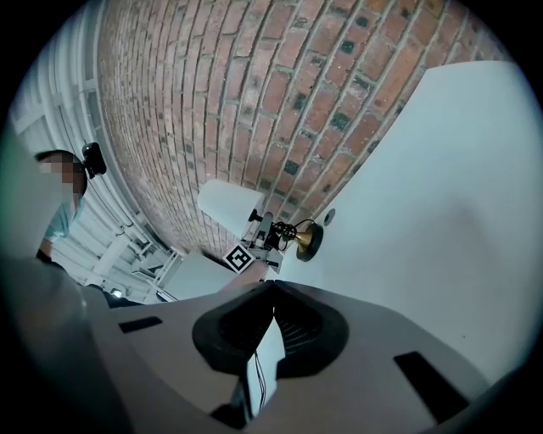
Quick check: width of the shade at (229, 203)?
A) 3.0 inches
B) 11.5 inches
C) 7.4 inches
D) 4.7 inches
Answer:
D
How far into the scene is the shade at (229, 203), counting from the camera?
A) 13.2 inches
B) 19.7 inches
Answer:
A
